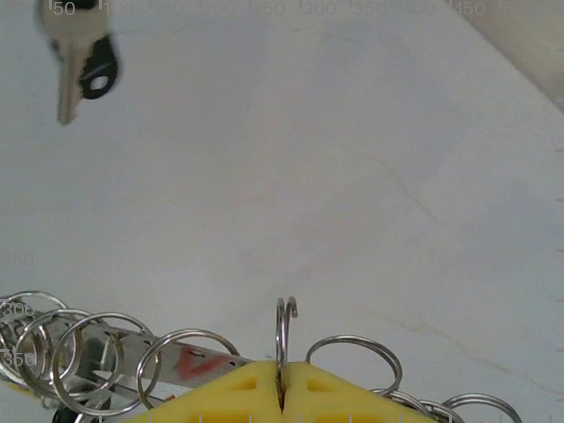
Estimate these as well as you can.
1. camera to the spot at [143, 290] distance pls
26.0 centimetres
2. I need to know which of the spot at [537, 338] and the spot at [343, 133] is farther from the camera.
The spot at [343, 133]
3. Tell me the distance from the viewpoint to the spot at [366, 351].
26.8 centimetres
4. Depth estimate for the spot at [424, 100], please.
47.7 centimetres
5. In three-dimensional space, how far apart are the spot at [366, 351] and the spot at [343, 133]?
21.0 centimetres
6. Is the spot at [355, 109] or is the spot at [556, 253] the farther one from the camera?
The spot at [355, 109]
